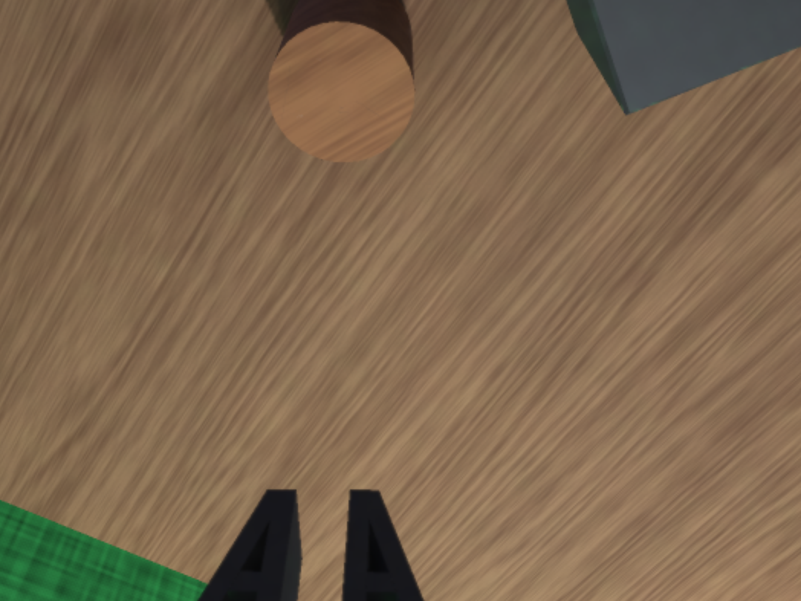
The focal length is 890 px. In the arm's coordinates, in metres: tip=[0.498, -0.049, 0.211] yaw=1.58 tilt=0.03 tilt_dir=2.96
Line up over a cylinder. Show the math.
Cylinder: pixel (344, 71)
Spot straight below the gripper: (362, 128)
Gap right in the image ≈ -0.002 m
Gap up in the image ≈ 0.028 m
Image right, in the arm's axes = (cos(yaw), sin(yaw)) = (cos(1.58), sin(1.58)) = (-0.009, 1.000)
Image up, in the arm's axes = (-sin(yaw), cos(yaw)) = (-1.000, -0.009)
Move = gap right × image right + gap up × image up = -0.002 × (-0.009, 1.000) + 0.028 × (-1.000, -0.009) = (-0.028, -0.002) m
New position = tip + move = (0.498, -0.049) + (-0.028, -0.002) = (0.470, -0.051) m
Distance to move = √((-0.028)² + (-0.002)²) = 0.028 m
Already lined up (within 0.02 m)? 0.028 ≥ 0.02, so no
